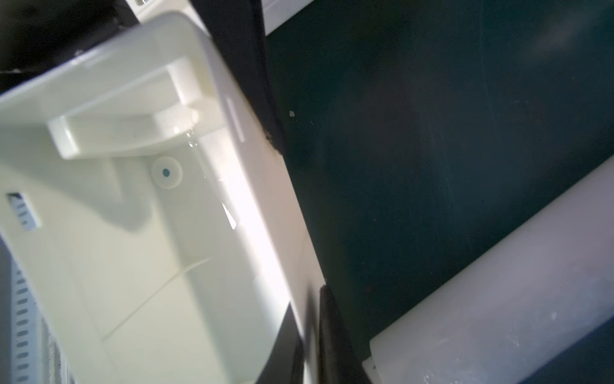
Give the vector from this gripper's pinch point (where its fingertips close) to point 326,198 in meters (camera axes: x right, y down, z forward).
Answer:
(0.018, -0.038, 0.108)

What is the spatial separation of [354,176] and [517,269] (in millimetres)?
124

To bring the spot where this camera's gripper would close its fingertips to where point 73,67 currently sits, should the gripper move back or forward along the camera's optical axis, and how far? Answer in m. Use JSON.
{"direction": "back", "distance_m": 0.023}

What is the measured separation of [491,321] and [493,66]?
0.19 metres

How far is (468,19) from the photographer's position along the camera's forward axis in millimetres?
198

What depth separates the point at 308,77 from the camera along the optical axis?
0.732 ft

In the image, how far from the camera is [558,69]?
17.7cm

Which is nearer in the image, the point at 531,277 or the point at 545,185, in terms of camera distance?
the point at 531,277

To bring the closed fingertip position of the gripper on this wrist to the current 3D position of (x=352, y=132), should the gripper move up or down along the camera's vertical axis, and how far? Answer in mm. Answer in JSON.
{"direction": "up", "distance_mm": 96}

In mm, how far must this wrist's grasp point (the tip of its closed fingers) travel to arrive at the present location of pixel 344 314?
112

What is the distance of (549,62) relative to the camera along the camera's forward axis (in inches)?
7.08

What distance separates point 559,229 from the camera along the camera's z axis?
0.443ft

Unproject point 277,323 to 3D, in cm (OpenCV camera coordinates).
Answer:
(-2.5, 11.3, 18.7)

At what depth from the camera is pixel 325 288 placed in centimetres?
9.2

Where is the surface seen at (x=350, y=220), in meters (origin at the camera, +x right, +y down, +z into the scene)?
(0.040, 0.031, 0.196)

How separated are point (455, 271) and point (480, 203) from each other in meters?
0.06

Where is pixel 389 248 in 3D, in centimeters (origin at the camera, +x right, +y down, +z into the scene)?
(7.2, 5.2, 18.7)

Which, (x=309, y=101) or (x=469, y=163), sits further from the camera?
(x=309, y=101)

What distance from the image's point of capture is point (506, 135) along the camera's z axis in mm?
179

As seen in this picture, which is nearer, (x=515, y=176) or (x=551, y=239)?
(x=551, y=239)

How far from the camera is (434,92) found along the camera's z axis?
19.6cm

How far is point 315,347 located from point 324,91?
0.658 feet

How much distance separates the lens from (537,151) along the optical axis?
0.568ft

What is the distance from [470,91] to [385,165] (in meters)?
0.09

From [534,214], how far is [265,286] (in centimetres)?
22.3
